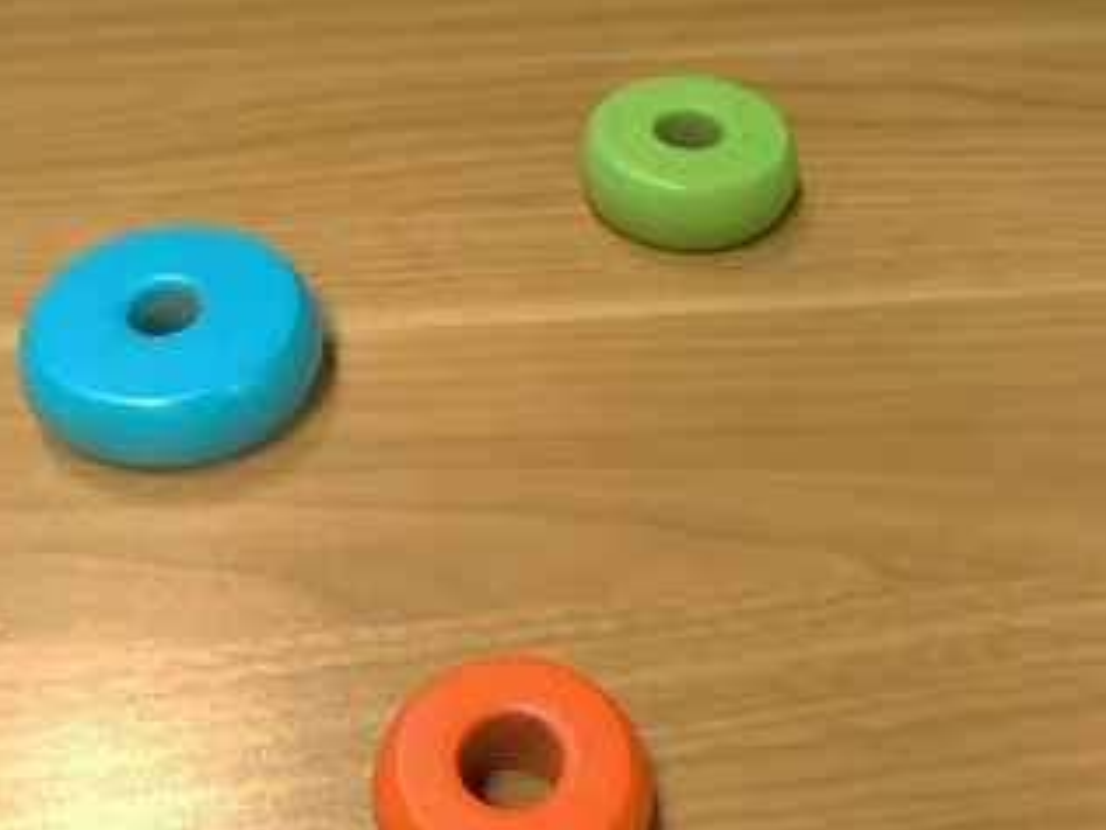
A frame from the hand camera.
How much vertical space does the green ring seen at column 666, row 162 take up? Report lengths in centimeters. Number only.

2.0

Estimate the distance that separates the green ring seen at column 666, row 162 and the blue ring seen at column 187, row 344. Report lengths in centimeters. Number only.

12.0

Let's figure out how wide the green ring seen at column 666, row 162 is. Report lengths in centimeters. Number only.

4.9

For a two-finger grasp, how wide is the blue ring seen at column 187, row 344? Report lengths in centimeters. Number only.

6.1

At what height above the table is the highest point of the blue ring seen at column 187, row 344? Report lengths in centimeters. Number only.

2.0

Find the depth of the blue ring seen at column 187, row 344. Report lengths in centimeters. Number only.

27.8

